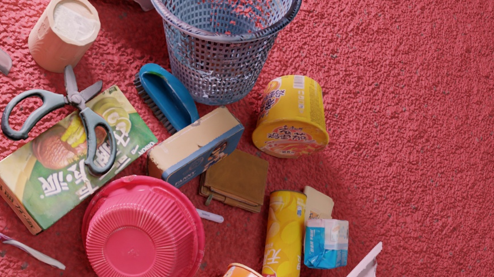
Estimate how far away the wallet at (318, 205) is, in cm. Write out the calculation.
Opposite edges: (307, 185), (307, 221)
True span across the view: about 7.1 cm
Span in the image = 221 - 185 = 36 px
Focal length: about 520 px
Depth = focal length * true span / span in the image = 520 * 7.1 / 36 = 102.6 cm
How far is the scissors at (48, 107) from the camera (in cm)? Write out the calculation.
Opposite edges: (4, 108), (116, 156)
True span across the view: about 17.2 cm
Span in the image = sqrt((116 - 4)^2 + (156 - 108)^2) = 122 px
Depth = focal length * true span / span in the image = 520 * 17.2 / 122 = 73.3 cm
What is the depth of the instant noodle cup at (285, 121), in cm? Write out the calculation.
Opposite edges: (291, 74), (291, 158)
True span across the view: about 15.6 cm
Span in the image = 158 - 74 = 84 px
Depth = focal length * true span / span in the image = 520 * 15.6 / 84 = 96.6 cm
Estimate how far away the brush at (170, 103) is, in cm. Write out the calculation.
Opposite edges: (142, 66), (188, 125)
True span across the view: about 12.7 cm
Span in the image = sqrt((188 - 142)^2 + (125 - 66)^2) = 75 px
Depth = focal length * true span / span in the image = 520 * 12.7 / 75 = 88.1 cm
